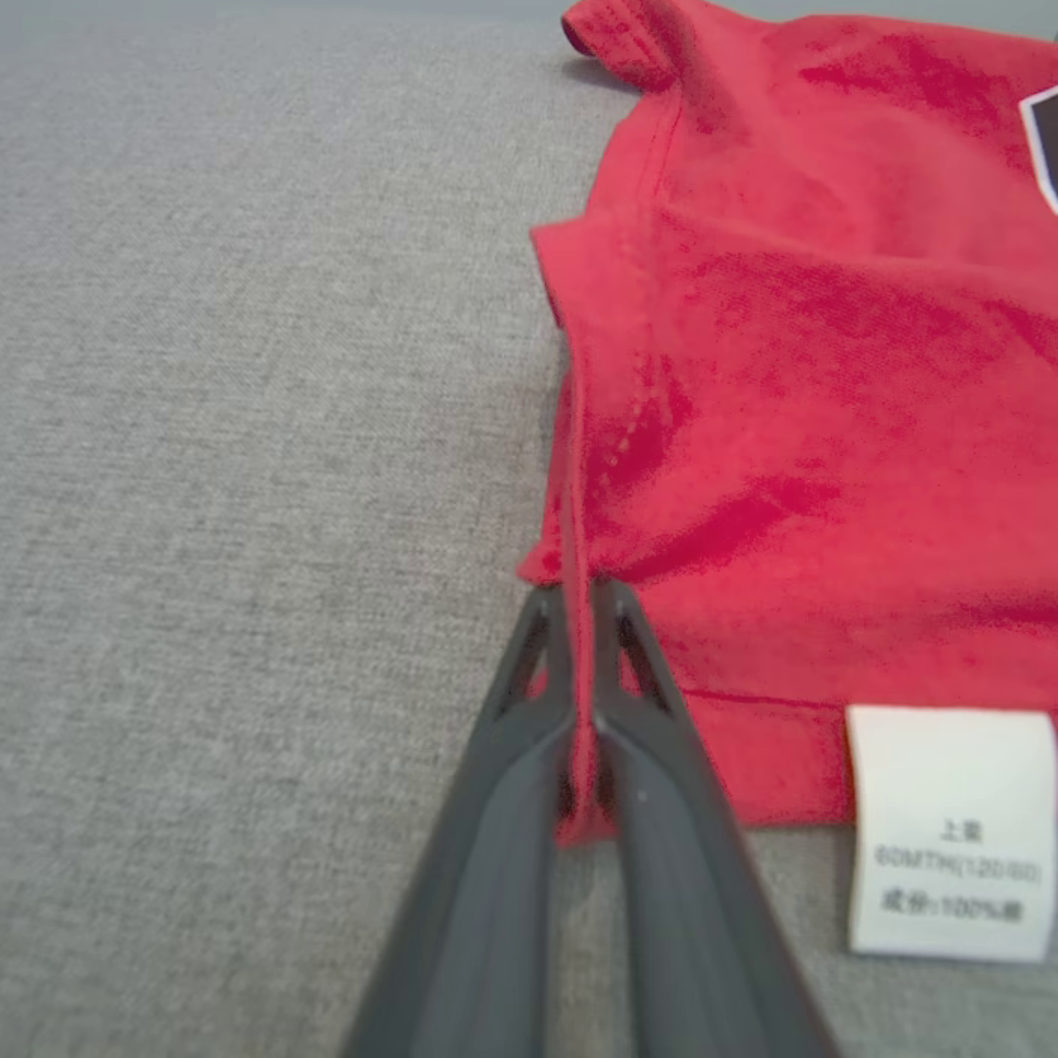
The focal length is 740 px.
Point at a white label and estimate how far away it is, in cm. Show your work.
Pixel: (957, 789)
Endpoints: (946, 956), (954, 709)
Apparent size = sqrt((954 - 946)**2 + (956 - 709)**2) = 247 px
True size ~ 3.1 cm
Depth = focal length * true size / apparent size = 740 * 3.1 / 247 = 9.3 cm
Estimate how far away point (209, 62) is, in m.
0.26
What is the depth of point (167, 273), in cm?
16.6
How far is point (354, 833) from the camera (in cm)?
9.9
